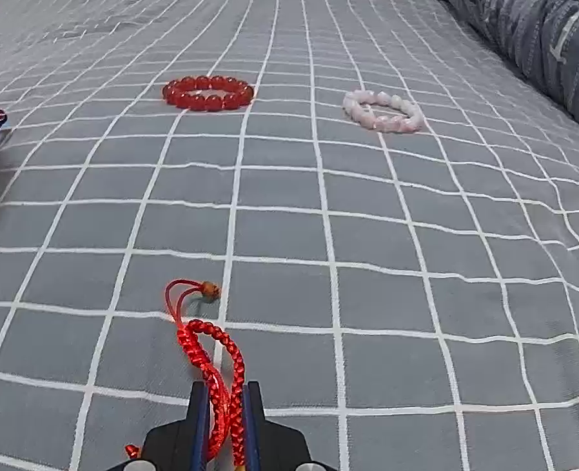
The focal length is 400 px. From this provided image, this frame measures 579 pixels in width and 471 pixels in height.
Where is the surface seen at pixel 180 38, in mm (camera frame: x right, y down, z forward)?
(-136, -273, 480)

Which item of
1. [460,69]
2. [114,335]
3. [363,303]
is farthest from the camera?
[460,69]

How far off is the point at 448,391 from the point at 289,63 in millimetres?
369

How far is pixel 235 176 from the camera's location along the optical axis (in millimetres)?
232

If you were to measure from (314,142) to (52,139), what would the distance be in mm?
192

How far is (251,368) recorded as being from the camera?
0.148 meters

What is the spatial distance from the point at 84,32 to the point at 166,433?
2.187ft

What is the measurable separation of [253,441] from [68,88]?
1.279ft

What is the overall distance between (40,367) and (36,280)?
0.050 metres

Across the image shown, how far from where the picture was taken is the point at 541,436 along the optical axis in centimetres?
13.5

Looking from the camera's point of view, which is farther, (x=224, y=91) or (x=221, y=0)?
(x=221, y=0)

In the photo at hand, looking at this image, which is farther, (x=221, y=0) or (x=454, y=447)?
(x=221, y=0)

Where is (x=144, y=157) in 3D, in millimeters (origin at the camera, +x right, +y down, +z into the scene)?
(-91, -52, 240)

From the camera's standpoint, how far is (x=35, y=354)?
13.5cm

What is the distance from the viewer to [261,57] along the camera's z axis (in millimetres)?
422

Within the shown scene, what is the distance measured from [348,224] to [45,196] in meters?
0.178

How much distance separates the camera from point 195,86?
0.338 meters

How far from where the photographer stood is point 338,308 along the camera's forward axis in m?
0.174

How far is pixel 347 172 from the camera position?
0.811 feet

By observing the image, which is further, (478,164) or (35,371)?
(478,164)

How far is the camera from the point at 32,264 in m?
0.170

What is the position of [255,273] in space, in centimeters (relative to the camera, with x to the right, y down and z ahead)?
(-1.6, 1.7, 18.2)

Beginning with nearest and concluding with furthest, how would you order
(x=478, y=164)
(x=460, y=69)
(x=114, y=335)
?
(x=114, y=335), (x=478, y=164), (x=460, y=69)
